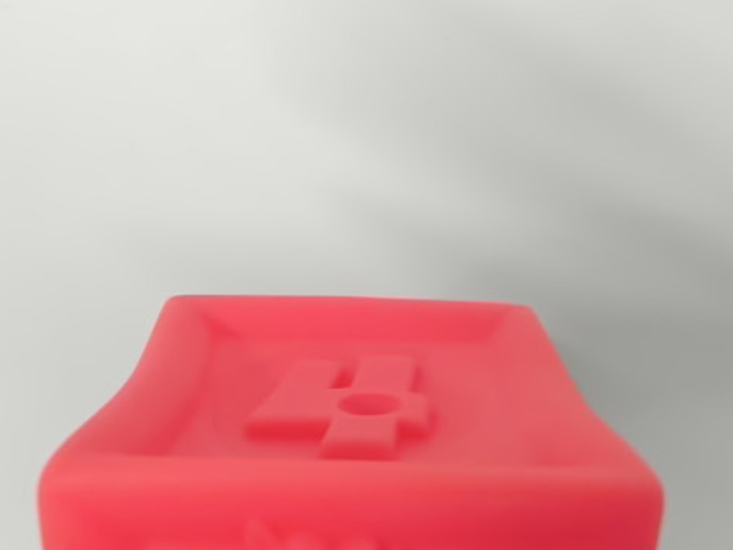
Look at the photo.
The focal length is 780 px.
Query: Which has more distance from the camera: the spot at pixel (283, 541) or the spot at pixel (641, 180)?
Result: the spot at pixel (641, 180)
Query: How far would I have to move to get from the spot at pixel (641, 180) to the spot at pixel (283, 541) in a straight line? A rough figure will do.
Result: 21 centimetres
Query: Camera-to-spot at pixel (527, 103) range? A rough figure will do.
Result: 25 centimetres
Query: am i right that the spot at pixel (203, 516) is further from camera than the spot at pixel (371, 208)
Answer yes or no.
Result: no
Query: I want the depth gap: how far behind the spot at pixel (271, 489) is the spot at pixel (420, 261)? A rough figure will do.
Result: 19 centimetres
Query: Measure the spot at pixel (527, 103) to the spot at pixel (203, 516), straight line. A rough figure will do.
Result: 20 centimetres
